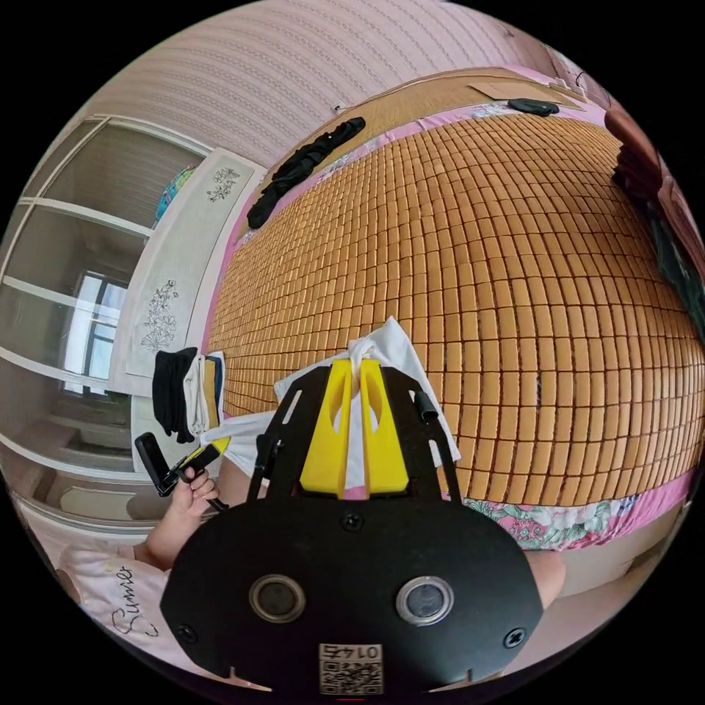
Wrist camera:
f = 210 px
Input: Relative to the camera, is the surface at <350, 183> nearer than the surface at <470, 305>?
A) Yes B) No
Output: B
Input: ok so the surface at <277, 215> and the surface at <356, 512>, which one is further away from the camera in this shot
A) the surface at <356, 512> B) the surface at <277, 215>
Output: B
Input: Give me the depth of the surface at <427, 333>.
A) 387 millimeters B) 265 millimeters C) 827 millimeters D) 566 millimeters
Output: B
Input: Let me check the distance from the surface at <277, 215> to the surface at <496, 358>.
A) 890 millimeters B) 615 millimeters
Output: A
Input: Report the depth value at the surface at <502, 327>.
A) 204 millimeters B) 103 millimeters C) 791 millimeters D) 401 millimeters
Output: A
Input: depth of the surface at <496, 358>
A) 205 millimeters B) 339 millimeters
Output: A
Input: Give an estimate of the distance between the surface at <350, 183> and the surface at <427, 333>.
A) 1041 millimeters B) 719 millimeters C) 496 millimeters
Output: C
